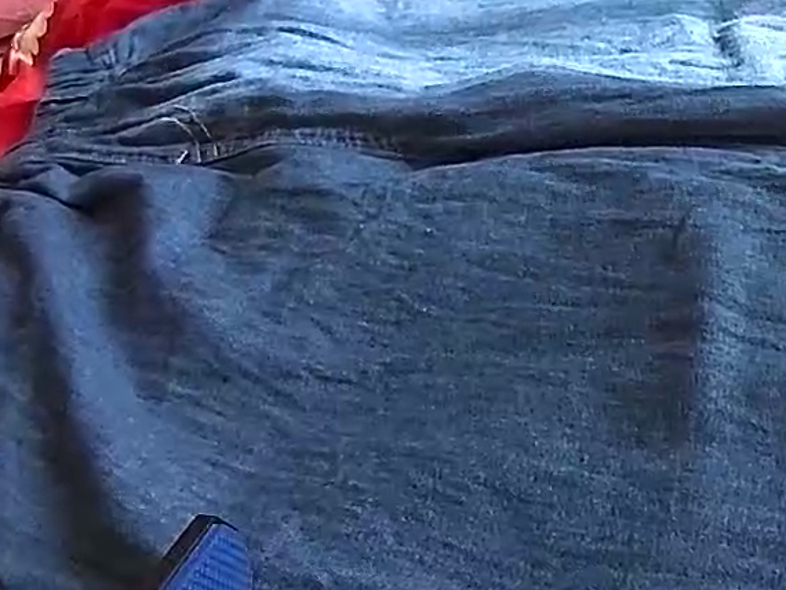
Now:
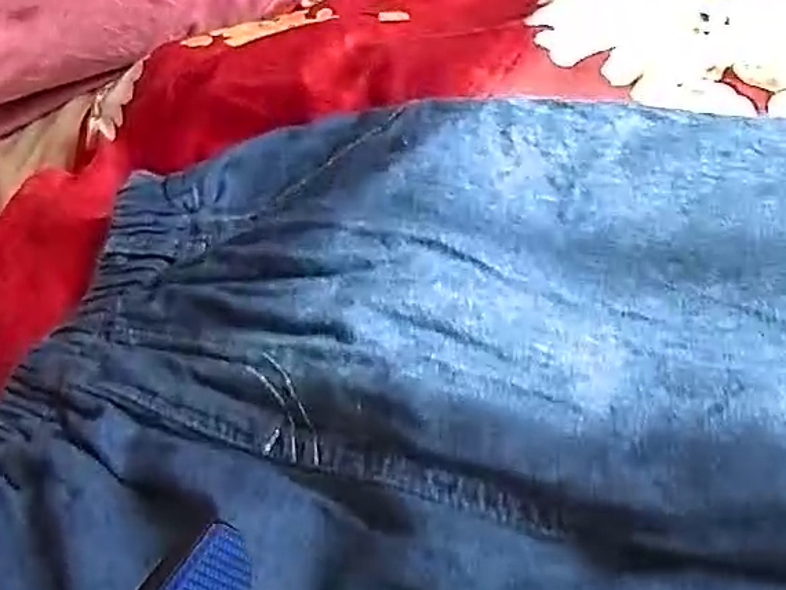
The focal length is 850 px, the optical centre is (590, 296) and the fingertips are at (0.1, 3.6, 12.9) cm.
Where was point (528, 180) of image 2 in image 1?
[363, 2]
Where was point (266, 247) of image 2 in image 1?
[172, 52]
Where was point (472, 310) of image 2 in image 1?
[324, 55]
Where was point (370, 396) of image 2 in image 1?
[253, 99]
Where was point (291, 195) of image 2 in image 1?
[187, 33]
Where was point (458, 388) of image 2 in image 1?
[316, 86]
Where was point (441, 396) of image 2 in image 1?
[304, 90]
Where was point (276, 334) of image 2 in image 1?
[182, 94]
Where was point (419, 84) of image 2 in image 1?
out of view
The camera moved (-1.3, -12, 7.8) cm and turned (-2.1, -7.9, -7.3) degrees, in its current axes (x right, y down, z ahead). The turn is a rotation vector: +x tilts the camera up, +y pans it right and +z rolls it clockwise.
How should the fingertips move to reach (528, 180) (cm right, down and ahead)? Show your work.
Match in image 1: (363, 2)
Lens distortion: too large to triangulate
Depth ~ 29.7 cm
Right of the camera = (x - centre x) * depth / focal length = (528 - 590) * 29.7 / 850 = -2.2 cm
Down from the camera = (y - centre y) * depth / focal length = (180 - 296) * 29.7 / 850 = -4.1 cm
From the fingertips = (right, down, depth) - fingertips = (-2.2, -4.1, 29.7) - (0.1, 3.6, 12.9) = (-2.3, -7.7, 16.8) cm
Between the fingers? no
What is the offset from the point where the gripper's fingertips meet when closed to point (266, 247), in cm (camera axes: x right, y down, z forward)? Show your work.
Match in image 1: (172, 52)
Lens distortion: too large to triangulate
Depth ~ 26.1 cm
Right of the camera ~ -10.5 cm
Down from the camera ~ -1.6 cm
From the fingertips = (right, down, depth) - fingertips = (-10.5, -1.6, 26.1) - (0.1, 3.6, 12.9) = (-10.6, -5.2, 13.2) cm
Between the fingers? no
